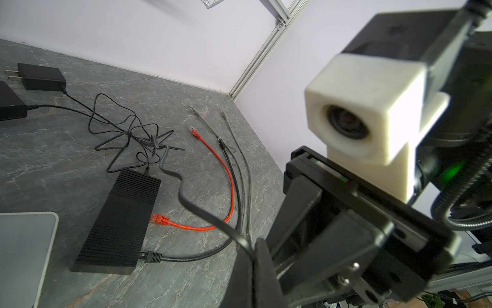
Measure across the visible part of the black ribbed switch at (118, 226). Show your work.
Physical size ≈ 6.8 cm
Edges: (98, 216), (143, 239)
Size in pixels = √((143 − 98)² + (239 − 216)²) = 51 px
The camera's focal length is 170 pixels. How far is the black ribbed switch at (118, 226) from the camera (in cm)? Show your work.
Depth = focal length × physical size ÷ size in pixels = 170 × 6.8 ÷ 51 = 22.7 cm
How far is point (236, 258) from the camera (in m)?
0.08
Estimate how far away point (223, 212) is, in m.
0.42
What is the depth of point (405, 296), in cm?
10.0
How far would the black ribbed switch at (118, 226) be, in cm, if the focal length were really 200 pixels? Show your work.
Depth = focal length × physical size ÷ size in pixels = 200 × 6.8 ÷ 51 = 26.7 cm
